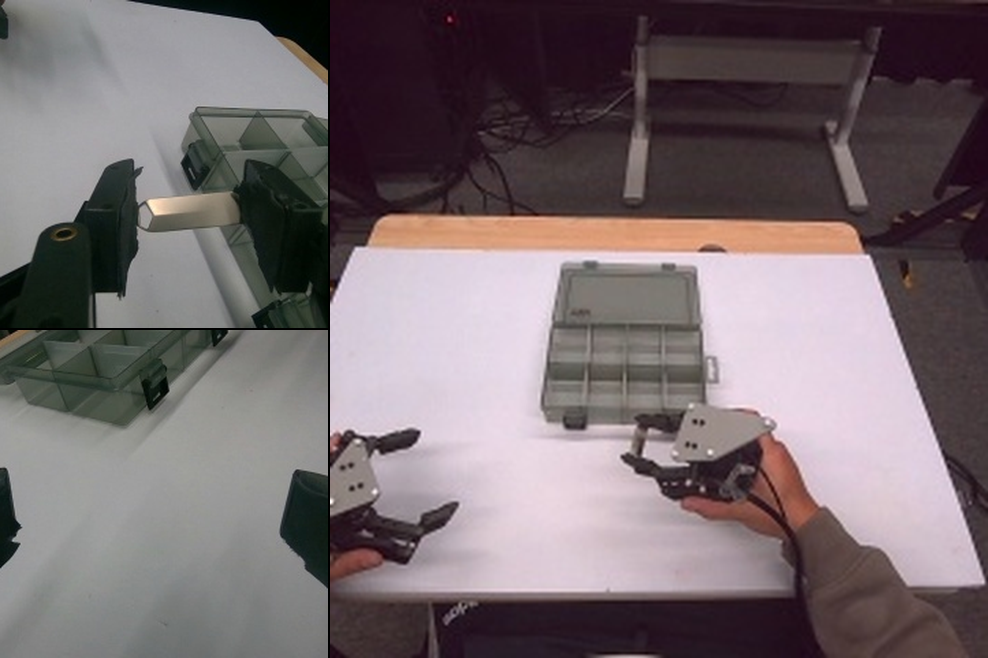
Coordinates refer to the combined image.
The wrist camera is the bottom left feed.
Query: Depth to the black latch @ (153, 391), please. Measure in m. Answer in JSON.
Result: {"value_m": 0.235}
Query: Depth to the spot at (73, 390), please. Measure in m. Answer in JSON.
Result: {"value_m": 0.231}
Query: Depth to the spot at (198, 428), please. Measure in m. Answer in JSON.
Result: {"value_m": 0.222}
